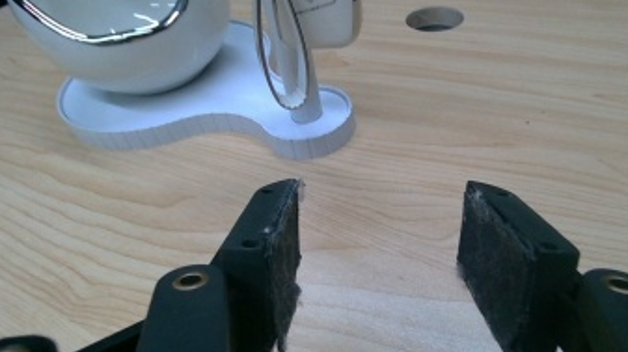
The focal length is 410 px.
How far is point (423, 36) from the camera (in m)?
0.33
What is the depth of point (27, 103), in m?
0.34
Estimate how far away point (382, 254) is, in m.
0.19
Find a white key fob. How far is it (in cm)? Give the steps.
Position in the image: (321, 10)
Endpoints: (297, 12), (358, 12)
Span in the image = 358 - 297 = 61 px
Real span: about 2.7 cm
Depth = focal length * real span / span in the image = 410 * 2.7 / 61 = 18.1 cm
